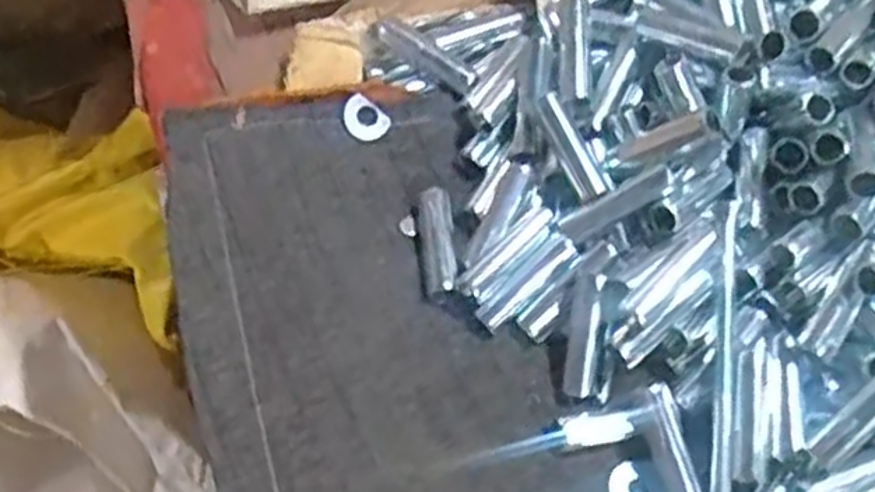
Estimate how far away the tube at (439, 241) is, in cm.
34.5
